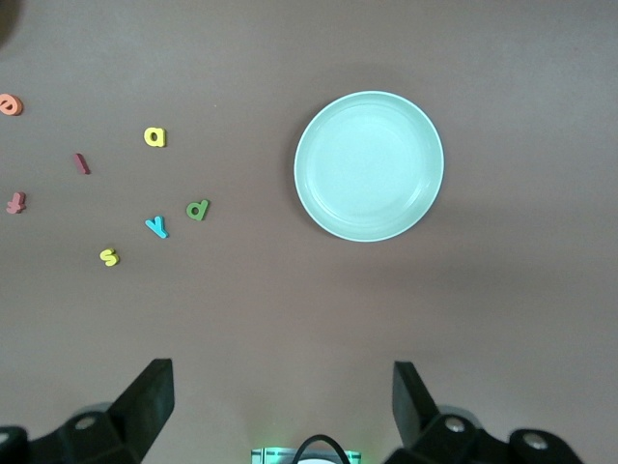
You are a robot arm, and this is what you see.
Relative to the camera, pixel <258, 337> sits at a depth of 599 millimetres.
As for pixel <280, 217> and pixel <263, 18>, the farther away is pixel <280, 217>.
The camera is separated from pixel <462, 357> by 614 millimetres.
From where the picture was taken, pixel <320, 275> is about 567 millimetres away.
A straight line from pixel <320, 275> to pixel <258, 337> would be 147 millimetres long.
The range from the camera to pixel <478, 362> is 618 millimetres.
Seen from the camera, pixel <473, 99> lies at a depth of 494 millimetres.
